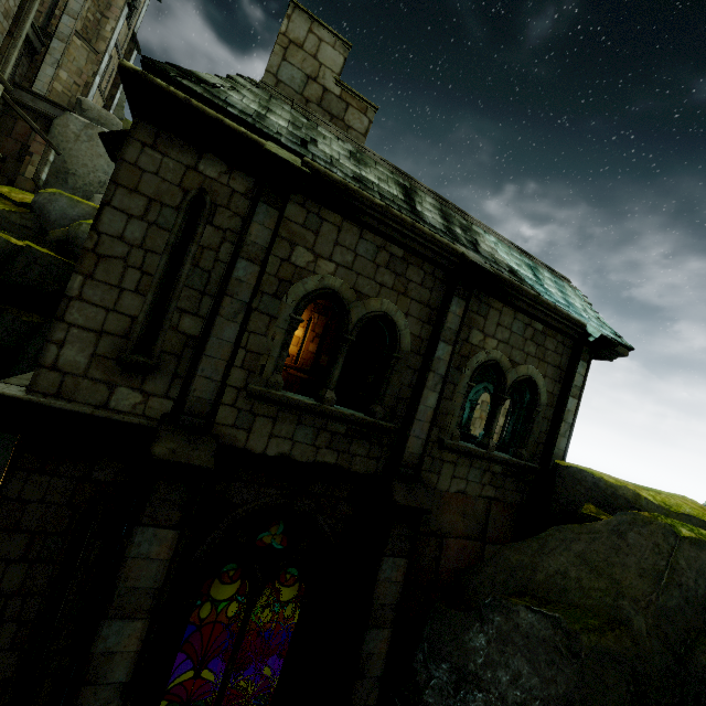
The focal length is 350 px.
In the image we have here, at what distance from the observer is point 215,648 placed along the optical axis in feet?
26.5

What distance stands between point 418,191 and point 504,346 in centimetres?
377

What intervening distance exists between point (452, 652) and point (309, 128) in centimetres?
917

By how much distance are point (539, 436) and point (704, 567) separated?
3462 mm

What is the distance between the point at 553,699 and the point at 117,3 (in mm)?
38283

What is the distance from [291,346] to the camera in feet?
58.0

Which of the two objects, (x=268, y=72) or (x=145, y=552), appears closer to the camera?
(x=145, y=552)

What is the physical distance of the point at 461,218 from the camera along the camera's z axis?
8055mm

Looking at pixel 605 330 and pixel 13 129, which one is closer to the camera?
pixel 605 330

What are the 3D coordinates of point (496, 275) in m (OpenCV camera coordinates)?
(2.63, -1.42, 6.45)

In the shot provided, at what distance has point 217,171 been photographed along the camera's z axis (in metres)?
5.04

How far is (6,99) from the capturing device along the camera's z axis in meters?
18.5

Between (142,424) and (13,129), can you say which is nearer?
(142,424)

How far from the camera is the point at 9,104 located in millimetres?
18625

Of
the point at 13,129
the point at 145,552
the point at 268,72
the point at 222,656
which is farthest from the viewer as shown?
the point at 13,129

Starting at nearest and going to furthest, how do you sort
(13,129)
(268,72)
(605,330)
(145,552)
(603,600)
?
(145,552) < (603,600) < (268,72) < (605,330) < (13,129)

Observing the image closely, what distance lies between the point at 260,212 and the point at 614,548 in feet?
23.8

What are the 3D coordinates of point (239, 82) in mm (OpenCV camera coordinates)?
(-1894, -4537, 5914)

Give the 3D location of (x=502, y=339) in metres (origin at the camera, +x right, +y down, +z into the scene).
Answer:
(3.10, -0.29, 7.32)

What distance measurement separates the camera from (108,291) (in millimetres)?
4609

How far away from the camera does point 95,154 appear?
71.7 ft

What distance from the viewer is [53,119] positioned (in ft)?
70.3

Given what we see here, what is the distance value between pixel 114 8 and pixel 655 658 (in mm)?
38346
